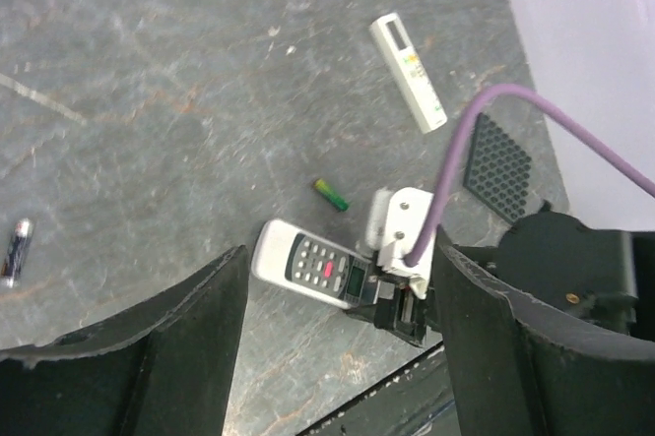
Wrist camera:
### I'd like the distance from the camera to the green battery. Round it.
Looks like 42 cm.

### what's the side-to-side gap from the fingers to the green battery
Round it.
Around 2 cm left.

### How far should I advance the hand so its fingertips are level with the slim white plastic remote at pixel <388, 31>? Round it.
Looks like 41 cm.

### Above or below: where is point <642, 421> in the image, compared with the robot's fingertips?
In the image, point <642, 421> is below the robot's fingertips.

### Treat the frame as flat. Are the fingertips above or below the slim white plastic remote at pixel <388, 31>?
The fingertips appear below the slim white plastic remote at pixel <388, 31> in the frame.

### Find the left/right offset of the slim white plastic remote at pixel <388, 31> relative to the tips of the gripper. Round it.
5 cm right, approximately.

